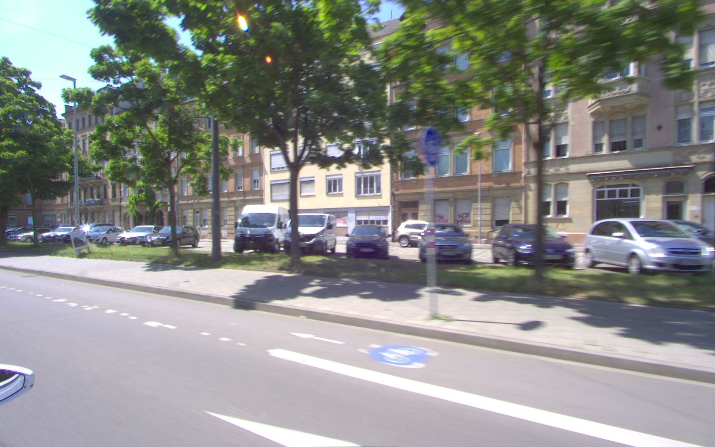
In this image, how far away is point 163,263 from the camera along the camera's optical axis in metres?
14.4

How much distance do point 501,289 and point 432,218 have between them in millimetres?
19280

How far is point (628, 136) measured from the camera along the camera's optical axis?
2023 centimetres

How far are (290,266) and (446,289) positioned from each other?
212 inches

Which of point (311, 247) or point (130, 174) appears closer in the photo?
point (311, 247)

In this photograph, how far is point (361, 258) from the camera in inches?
565

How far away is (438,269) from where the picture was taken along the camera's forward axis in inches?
445

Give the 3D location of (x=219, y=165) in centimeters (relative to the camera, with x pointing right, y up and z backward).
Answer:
(-538, 241, -1425)

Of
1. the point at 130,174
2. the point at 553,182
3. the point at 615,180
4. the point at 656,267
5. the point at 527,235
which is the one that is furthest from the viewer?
the point at 553,182

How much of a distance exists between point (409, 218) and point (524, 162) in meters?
8.80

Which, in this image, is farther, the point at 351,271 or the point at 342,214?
the point at 342,214

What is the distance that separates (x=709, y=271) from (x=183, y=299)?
12459 millimetres

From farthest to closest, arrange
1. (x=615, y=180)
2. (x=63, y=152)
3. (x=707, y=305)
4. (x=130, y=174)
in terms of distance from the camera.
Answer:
(x=63, y=152) > (x=615, y=180) > (x=130, y=174) > (x=707, y=305)

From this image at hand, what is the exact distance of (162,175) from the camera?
15723 mm

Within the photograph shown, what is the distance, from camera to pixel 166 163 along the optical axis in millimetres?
15847

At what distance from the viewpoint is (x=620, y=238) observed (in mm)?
10469

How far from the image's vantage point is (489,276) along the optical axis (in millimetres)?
9344

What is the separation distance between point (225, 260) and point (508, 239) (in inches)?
399

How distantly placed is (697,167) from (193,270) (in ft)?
78.7

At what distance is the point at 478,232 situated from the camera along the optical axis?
2488cm

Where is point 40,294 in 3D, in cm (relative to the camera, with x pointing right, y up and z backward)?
(-816, -157, -940)

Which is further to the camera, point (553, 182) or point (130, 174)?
point (553, 182)

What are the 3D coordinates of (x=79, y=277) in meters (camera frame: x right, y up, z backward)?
(-9.16, -1.49, -12.03)
